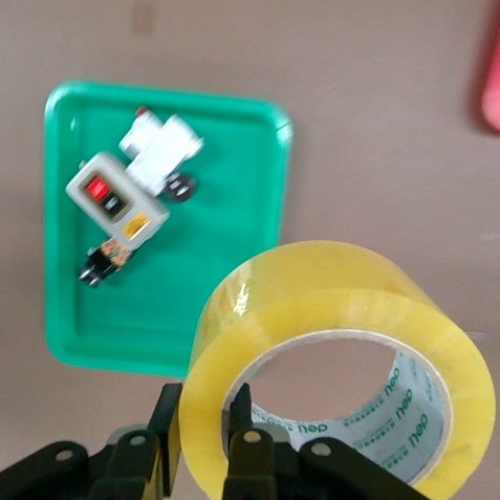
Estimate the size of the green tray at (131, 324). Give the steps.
Actual size ≈ 33.0 cm
Opposite edges: (143, 372), (171, 91)
Size in the image = √((171 - 143)² + (372 - 91)²) = 282 px
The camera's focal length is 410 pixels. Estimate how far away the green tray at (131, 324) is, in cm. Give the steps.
Depth = focal length · actual size / size in the image = 410 · 33.0 / 282 = 48.0 cm
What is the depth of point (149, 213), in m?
0.43
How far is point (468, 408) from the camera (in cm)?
13.4
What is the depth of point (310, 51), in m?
0.43
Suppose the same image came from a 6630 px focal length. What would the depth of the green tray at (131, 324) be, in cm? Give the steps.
Depth = focal length · actual size / size in the image = 6630 · 33.0 / 282 = 775.9 cm
